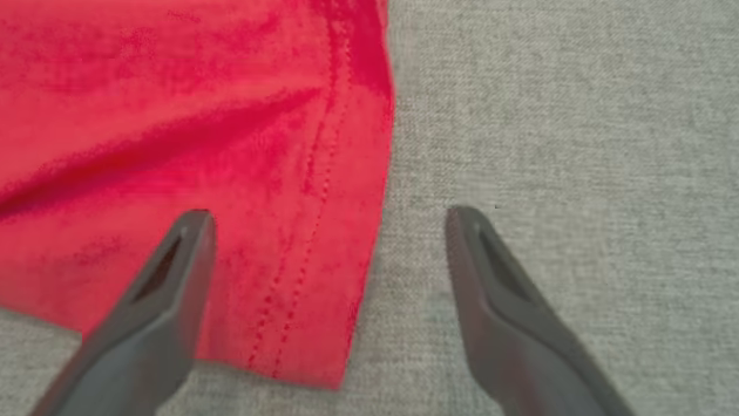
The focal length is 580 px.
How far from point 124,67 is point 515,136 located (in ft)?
0.326

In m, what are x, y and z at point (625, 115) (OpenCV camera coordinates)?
(0.068, -0.025, 0.161)

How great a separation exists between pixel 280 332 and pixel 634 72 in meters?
0.122

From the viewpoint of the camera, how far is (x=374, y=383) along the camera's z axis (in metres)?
0.126

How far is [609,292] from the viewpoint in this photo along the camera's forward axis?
0.140 m

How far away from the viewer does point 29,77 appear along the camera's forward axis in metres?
0.122

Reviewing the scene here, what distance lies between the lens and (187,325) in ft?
0.279

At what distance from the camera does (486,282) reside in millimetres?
92

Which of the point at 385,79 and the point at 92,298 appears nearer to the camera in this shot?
the point at 92,298

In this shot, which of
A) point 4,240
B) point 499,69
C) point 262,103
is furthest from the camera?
point 499,69

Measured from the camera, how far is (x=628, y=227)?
14.7 centimetres

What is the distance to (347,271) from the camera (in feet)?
0.406

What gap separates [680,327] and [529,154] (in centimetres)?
5.2

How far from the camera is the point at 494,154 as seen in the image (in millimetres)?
151

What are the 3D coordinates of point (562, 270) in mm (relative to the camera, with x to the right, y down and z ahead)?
(45, 14, 141)

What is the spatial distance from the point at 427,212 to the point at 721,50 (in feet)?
0.349

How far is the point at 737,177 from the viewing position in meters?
0.158

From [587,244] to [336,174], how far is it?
63 millimetres

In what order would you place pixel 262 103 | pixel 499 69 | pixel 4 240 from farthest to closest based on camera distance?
pixel 499 69
pixel 262 103
pixel 4 240

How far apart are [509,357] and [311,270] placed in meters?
0.050

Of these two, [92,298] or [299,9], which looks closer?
[92,298]

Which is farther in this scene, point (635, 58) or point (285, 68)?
point (635, 58)

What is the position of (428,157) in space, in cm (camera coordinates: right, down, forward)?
(1.5, -1.3, 14.8)
